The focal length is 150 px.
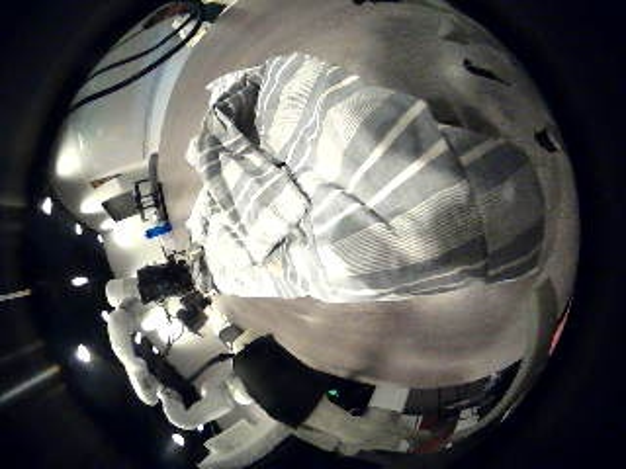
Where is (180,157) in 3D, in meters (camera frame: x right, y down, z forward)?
(-0.414, -0.239, 0.351)

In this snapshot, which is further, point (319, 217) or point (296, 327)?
point (296, 327)

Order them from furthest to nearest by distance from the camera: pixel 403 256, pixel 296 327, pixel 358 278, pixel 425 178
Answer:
pixel 296 327 → pixel 358 278 → pixel 403 256 → pixel 425 178

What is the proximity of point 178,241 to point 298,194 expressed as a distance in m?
1.178

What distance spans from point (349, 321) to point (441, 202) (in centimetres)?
18.8

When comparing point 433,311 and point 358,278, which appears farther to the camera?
point 433,311

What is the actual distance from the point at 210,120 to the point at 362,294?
7.29 inches

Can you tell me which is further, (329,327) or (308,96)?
(329,327)

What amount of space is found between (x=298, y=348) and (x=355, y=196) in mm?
376

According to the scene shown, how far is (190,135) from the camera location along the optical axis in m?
0.272

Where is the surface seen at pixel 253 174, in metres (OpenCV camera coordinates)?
(-0.045, -0.045, 0.112)

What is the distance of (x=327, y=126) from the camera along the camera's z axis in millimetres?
69

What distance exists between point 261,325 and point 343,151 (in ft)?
1.509

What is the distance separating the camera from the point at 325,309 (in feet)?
0.627

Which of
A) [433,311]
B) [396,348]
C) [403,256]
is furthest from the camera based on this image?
[396,348]

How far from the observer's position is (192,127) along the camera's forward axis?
256 mm

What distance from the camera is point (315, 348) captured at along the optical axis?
9.85 inches

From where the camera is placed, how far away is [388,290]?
74 millimetres

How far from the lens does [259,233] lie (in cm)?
12.1

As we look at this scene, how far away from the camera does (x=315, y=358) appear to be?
270mm

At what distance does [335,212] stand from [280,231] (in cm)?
5.0

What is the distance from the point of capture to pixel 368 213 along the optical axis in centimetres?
7.1

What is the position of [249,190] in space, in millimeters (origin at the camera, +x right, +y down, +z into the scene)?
(-47, -32, 111)
